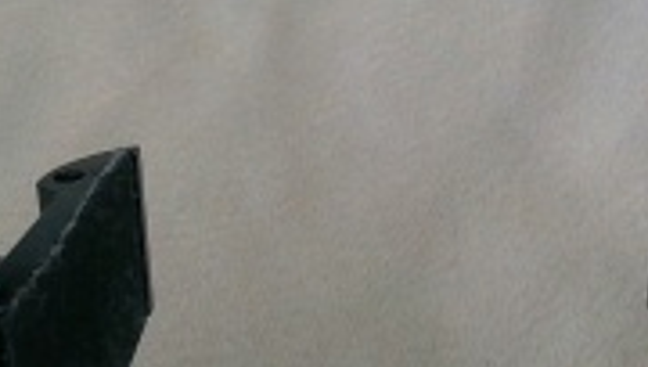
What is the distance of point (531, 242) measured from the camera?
0.176m

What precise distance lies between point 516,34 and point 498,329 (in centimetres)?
8.2

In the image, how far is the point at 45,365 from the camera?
0.243 ft

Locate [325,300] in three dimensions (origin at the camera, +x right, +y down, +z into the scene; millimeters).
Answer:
(0, 25, 171)

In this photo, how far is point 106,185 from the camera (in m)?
0.093

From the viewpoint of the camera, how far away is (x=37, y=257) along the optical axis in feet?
0.251

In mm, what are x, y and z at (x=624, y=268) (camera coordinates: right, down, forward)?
(66, 19, 173)

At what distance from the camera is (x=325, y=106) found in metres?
0.196

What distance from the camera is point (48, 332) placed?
7.5 cm

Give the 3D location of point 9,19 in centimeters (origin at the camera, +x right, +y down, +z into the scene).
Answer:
(-8.7, -4.5, 21.5)

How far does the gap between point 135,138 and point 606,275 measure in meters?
0.115

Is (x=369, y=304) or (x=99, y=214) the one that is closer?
(x=99, y=214)

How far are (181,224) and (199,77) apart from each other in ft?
0.140

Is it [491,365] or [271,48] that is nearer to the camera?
[491,365]

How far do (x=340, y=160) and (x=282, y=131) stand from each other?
0.017 meters

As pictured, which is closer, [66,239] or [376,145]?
[66,239]

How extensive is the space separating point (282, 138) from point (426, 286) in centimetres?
5.1

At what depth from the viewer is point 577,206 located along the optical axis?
181mm

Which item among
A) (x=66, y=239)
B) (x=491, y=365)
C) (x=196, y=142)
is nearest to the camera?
(x=66, y=239)

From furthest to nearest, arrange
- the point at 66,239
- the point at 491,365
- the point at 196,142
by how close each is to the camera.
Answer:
the point at 196,142, the point at 491,365, the point at 66,239

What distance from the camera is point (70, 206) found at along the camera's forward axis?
0.086m

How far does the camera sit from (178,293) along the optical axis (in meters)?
0.173
